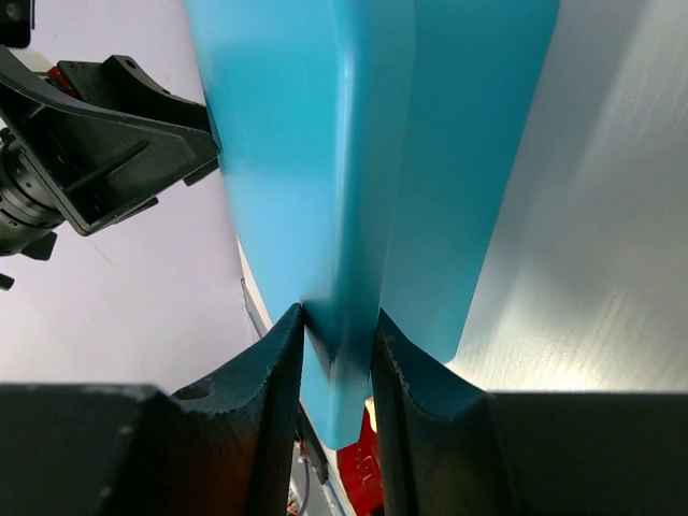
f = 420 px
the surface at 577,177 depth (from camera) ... 11.6cm
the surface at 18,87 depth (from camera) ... 20.1cm
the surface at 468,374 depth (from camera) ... 19.3cm
